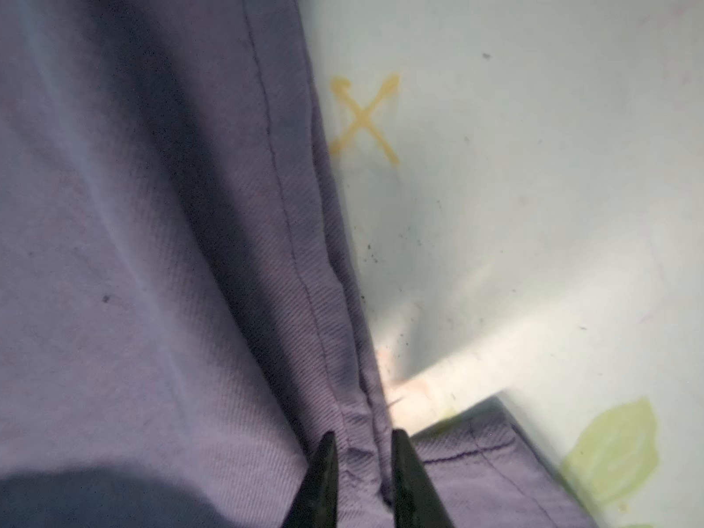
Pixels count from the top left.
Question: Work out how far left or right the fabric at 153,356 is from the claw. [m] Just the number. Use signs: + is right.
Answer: -0.075

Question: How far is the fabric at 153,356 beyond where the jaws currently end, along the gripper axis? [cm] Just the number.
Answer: 2.4

